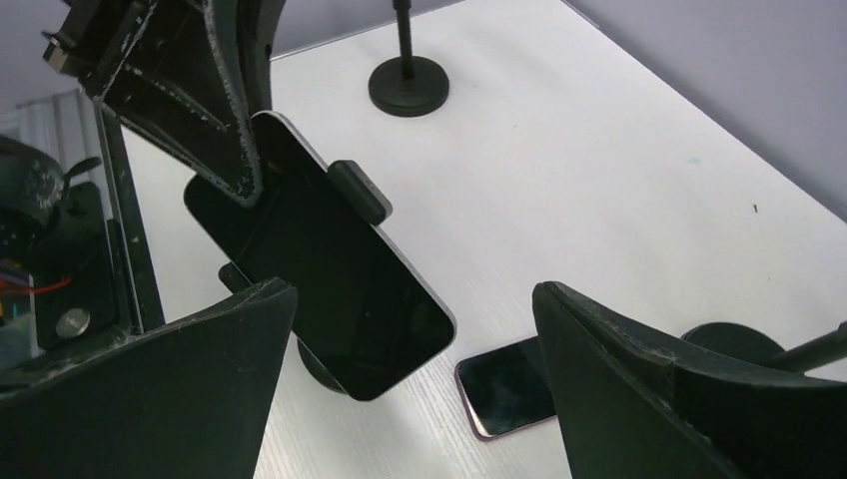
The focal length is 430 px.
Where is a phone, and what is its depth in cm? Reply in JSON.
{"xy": [501, 376], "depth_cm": 38.7}
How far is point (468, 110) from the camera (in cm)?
57.7
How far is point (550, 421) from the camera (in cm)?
37.2
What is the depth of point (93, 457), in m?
0.060
